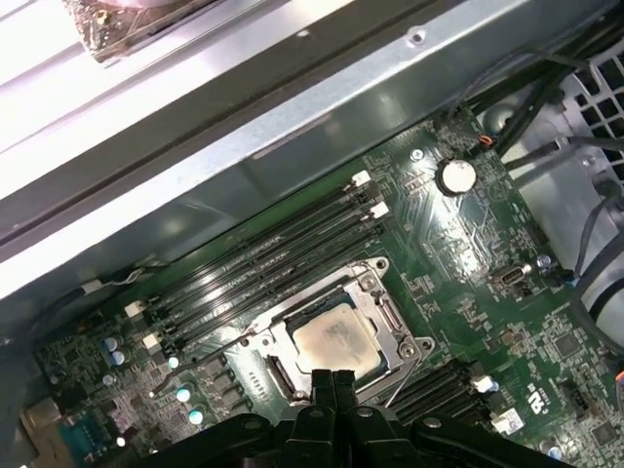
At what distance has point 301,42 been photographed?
0.275 ft

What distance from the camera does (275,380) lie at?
0.223m

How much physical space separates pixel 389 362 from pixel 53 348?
0.201 m

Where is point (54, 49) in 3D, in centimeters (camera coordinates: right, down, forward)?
(-16.9, -12.5, 25.4)

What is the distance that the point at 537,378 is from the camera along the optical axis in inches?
9.16

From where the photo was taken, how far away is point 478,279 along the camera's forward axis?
0.766 ft

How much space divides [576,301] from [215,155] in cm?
22.3

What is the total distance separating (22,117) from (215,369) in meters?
0.212

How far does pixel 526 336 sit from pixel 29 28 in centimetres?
37.2

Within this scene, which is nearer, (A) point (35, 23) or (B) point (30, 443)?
(B) point (30, 443)

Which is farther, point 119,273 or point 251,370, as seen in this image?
point 251,370

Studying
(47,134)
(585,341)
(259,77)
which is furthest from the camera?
(47,134)

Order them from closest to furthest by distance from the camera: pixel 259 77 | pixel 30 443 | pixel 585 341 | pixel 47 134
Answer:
pixel 259 77 → pixel 30 443 → pixel 585 341 → pixel 47 134

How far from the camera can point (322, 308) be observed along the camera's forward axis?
22.7 centimetres

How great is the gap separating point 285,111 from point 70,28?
251 mm

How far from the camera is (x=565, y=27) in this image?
0.213 metres

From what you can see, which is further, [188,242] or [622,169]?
[622,169]

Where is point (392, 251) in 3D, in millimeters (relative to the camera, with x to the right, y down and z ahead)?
(50, 8, 233)

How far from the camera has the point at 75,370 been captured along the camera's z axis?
0.230 metres

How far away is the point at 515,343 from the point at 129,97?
0.971 feet

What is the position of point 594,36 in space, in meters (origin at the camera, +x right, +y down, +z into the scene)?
(0.158, -0.112, 0.212)

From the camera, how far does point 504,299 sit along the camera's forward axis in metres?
0.233

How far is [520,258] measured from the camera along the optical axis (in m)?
0.234
